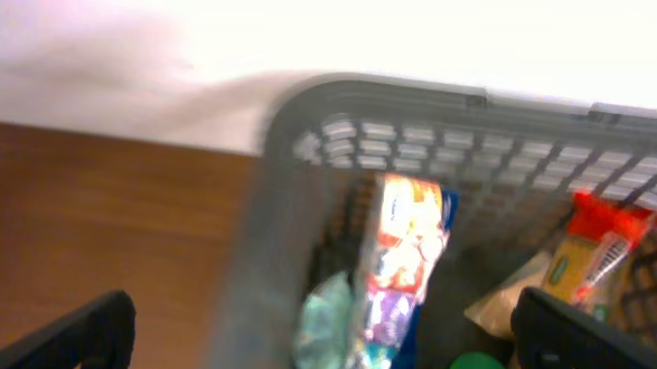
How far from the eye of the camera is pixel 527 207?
410 mm

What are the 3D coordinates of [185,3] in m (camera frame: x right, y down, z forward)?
(-0.151, -0.190, 0.382)

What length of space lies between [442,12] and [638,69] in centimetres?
22.5

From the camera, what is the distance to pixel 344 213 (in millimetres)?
446

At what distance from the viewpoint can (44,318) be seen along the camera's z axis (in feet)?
1.505

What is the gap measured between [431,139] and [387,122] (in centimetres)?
4.5

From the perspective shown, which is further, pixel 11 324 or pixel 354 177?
pixel 11 324

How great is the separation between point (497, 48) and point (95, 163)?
1.951 ft

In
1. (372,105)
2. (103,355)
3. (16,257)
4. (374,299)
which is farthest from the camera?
(16,257)

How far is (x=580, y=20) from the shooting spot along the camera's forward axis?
33.9 cm

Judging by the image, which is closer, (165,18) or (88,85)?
(165,18)

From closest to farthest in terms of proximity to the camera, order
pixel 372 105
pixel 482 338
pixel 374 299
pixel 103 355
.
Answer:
pixel 103 355
pixel 372 105
pixel 374 299
pixel 482 338

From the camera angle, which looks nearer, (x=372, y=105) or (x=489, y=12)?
(x=372, y=105)

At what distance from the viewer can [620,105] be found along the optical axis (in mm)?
417

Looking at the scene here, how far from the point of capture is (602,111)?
0.307 metres

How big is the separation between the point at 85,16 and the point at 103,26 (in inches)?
0.74

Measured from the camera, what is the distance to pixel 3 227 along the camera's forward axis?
51.8 centimetres

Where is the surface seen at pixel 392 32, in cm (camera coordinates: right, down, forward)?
(6.7, -16.0, 37.9)

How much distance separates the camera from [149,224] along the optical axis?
20.87 inches

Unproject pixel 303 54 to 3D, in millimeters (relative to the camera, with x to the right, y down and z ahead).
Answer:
(-28, -150, 418)

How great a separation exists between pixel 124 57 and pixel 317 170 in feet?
0.988

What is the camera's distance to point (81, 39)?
0.442 metres

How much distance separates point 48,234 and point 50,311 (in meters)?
0.113
